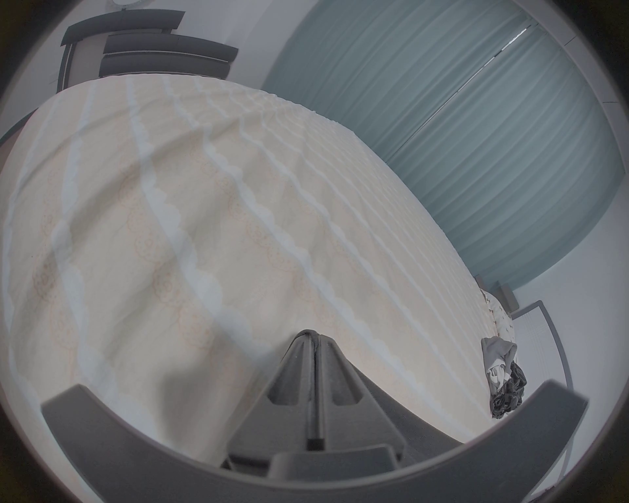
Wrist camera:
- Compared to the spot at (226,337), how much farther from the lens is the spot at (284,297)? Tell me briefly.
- 36mm behind.
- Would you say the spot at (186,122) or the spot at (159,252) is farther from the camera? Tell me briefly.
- That would be the spot at (186,122).
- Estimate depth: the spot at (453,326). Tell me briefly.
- I'd say 285mm.
